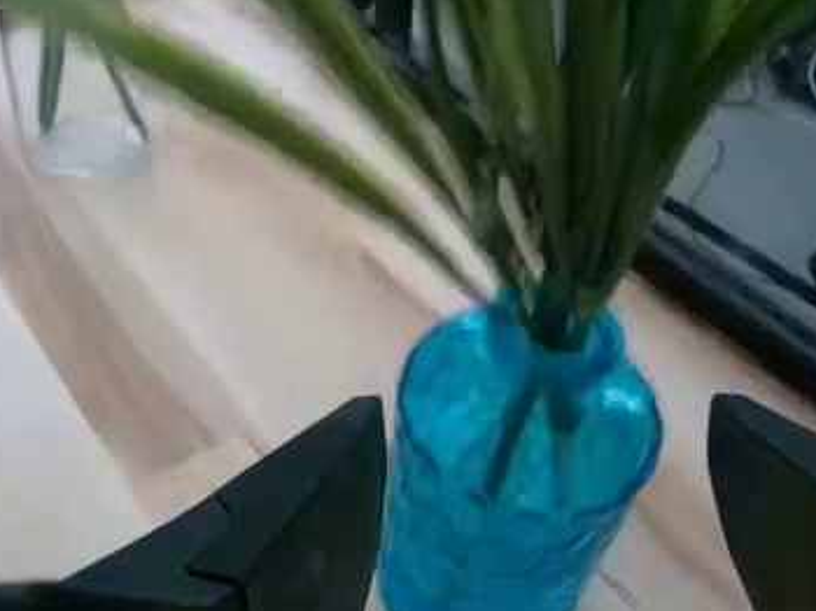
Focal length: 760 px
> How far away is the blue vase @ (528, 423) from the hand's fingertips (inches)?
That's about 1.9 in.
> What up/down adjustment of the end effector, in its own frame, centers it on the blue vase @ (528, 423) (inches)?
Shift 0.9 in down.
